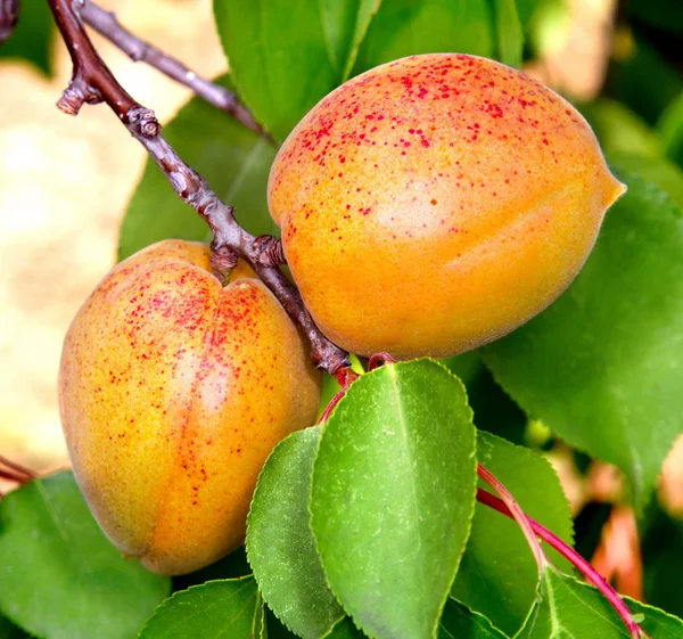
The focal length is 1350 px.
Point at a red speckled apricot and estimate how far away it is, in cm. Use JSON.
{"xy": [436, 204], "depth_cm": 18.3}
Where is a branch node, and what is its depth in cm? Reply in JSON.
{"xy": [77, 96], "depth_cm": 21.5}
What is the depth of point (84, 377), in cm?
19.8
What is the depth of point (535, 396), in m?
0.231
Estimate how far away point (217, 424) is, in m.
0.192
